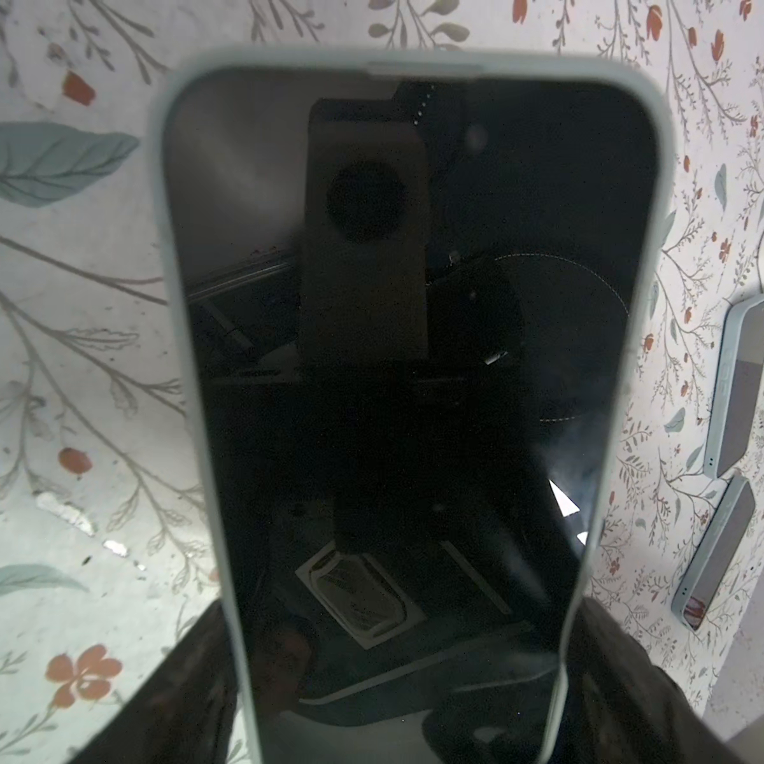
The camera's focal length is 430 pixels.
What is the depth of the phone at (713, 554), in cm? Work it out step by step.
Real size: about 14.6 cm
Endpoints: (682, 622), (747, 481)
Size in pixels = sqrt((747 - 682)^2 + (622 - 481)^2) = 155 px
Distance from the camera = focal length * real size / size in pixels = 430 * 14.6 / 155 = 40.5 cm
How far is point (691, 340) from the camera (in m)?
0.301
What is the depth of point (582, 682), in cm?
8.9
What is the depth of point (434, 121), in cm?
6.1
